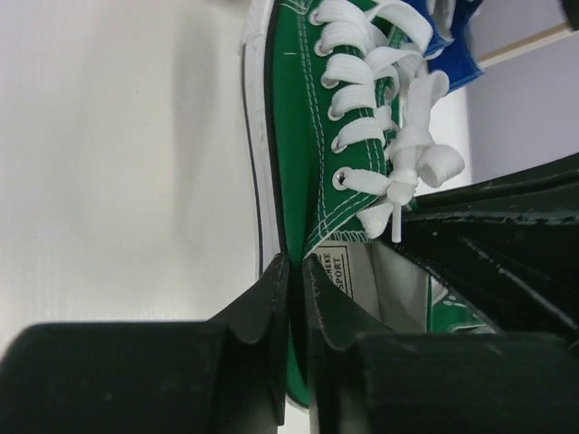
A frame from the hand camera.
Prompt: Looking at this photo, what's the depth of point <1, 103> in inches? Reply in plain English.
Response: Approximately 8.3 inches.

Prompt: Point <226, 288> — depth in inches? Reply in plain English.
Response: I'd estimate 11.7 inches.

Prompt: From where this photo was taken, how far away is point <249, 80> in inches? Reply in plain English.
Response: 6.6 inches from the camera.

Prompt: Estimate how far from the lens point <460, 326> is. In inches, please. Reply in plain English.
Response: Point <460, 326> sits about 16.7 inches away.

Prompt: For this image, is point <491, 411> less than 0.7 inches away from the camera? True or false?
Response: false

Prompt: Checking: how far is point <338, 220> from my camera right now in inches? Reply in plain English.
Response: Its depth is about 5.3 inches.

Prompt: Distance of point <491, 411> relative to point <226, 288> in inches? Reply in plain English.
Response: Roughly 11.1 inches.

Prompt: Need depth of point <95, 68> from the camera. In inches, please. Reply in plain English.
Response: Looks like 9.7 inches.

